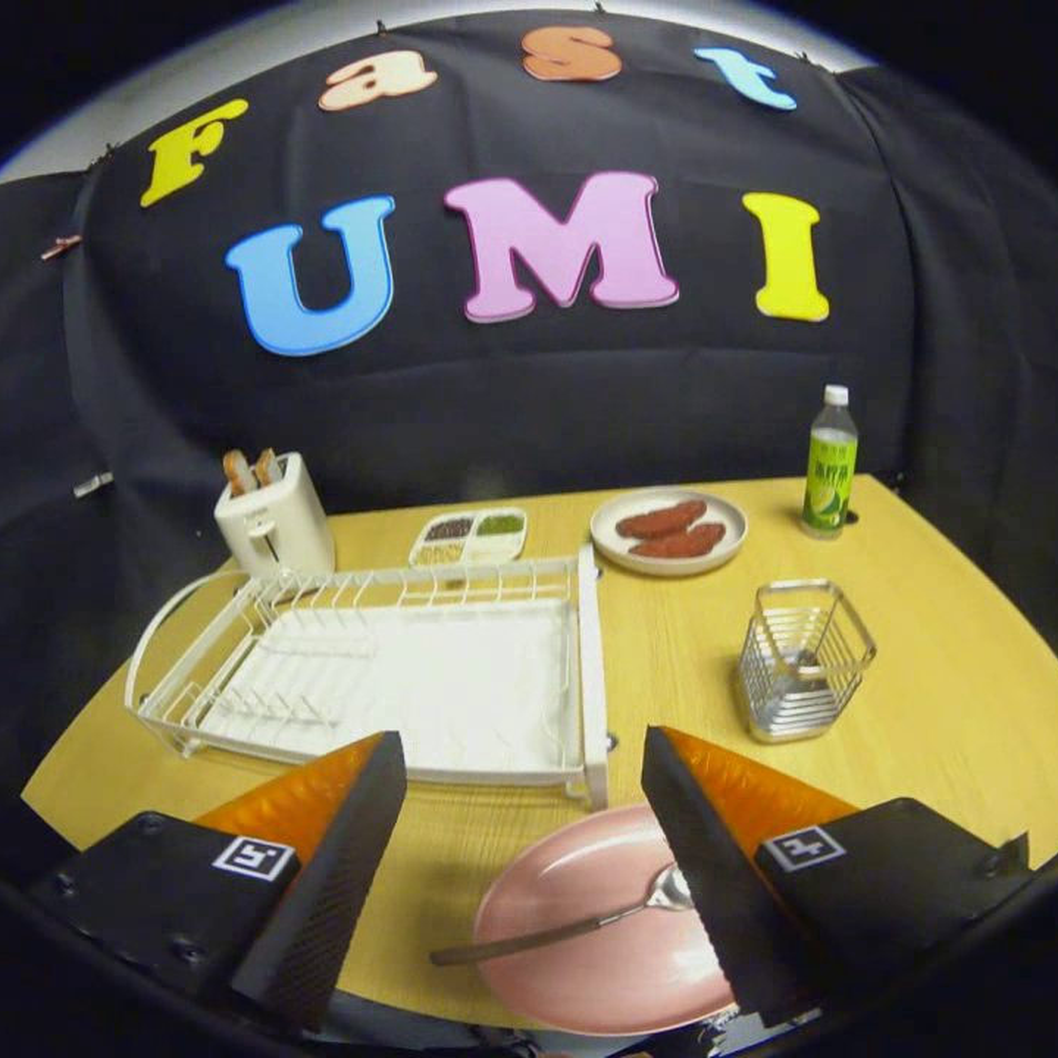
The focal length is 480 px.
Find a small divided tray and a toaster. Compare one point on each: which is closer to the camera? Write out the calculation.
Small divided tray: pixel (469, 535), depth ≈ 65.7 cm
Toaster: pixel (275, 517), depth ≈ 52.9 cm
Comparison: 52.9 < 65.7
Answer: toaster
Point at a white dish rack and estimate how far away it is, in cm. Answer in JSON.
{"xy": [397, 669], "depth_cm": 44.2}
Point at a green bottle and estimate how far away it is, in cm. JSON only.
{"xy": [829, 463], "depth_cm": 49.0}
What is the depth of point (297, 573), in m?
0.569
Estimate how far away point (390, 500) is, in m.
0.830
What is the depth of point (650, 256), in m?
0.601
